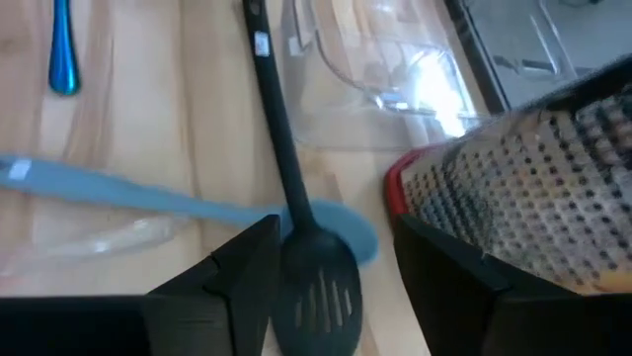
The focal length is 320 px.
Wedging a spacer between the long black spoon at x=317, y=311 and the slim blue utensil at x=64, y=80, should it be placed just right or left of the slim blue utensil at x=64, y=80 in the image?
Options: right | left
right
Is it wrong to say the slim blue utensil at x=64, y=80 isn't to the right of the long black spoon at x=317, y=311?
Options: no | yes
no
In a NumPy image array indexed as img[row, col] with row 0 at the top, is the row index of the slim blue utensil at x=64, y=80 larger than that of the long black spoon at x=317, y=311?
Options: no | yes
no
